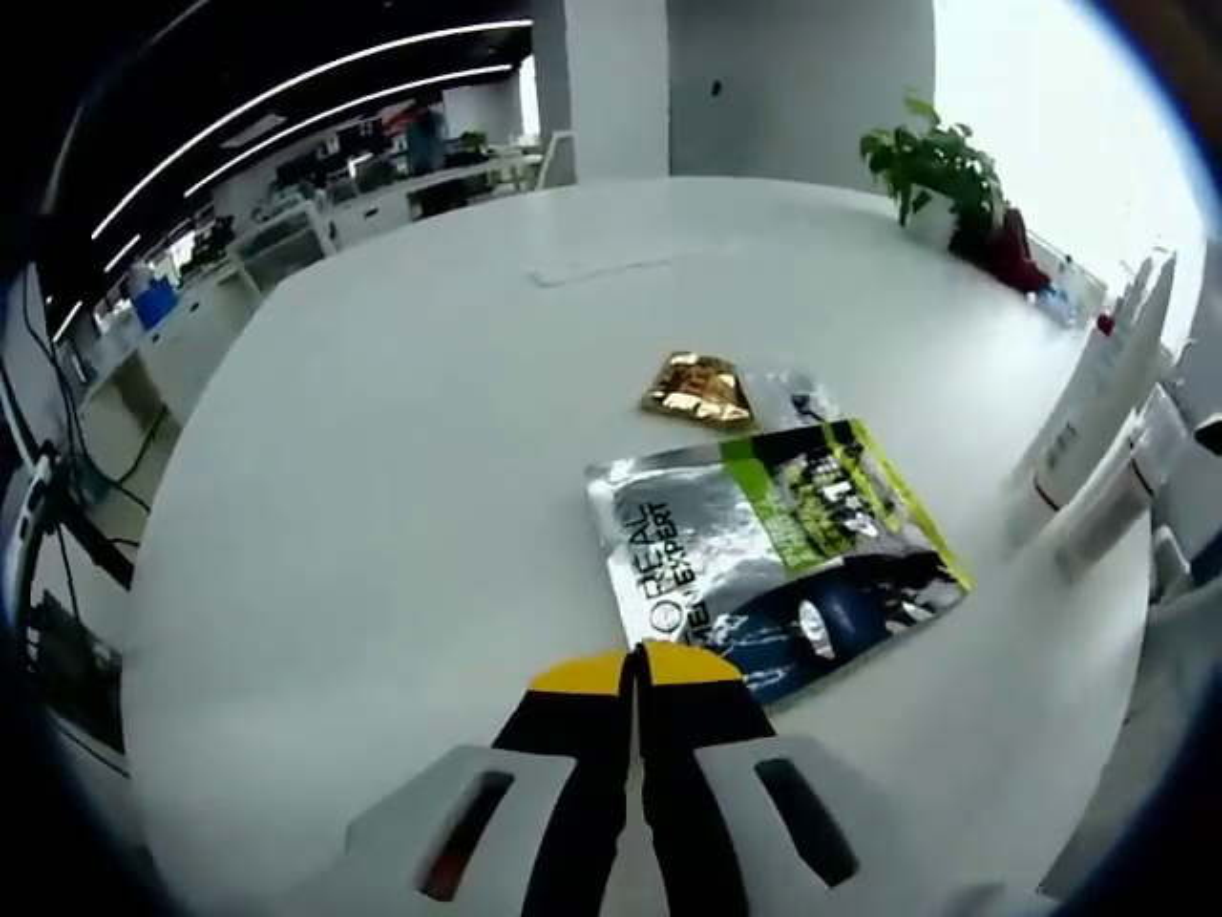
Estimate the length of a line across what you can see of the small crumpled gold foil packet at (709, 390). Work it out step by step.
Real size ≈ 5.5 cm
Edge pixels: (656, 378), (748, 399)
Size in the image = √((748 − 656)² + (399 − 378)²) = 94 px
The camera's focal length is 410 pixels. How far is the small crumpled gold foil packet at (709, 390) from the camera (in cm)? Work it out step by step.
Distance = focal length × real size / size in the image = 410 × 5.5 / 94 = 24.0 cm
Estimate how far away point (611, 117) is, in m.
1.932
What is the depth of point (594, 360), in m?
0.256
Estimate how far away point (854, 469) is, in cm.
17.7
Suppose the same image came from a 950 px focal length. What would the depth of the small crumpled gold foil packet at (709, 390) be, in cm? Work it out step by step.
Distance = focal length × real size / size in the image = 950 × 5.5 / 94 = 55.6 cm
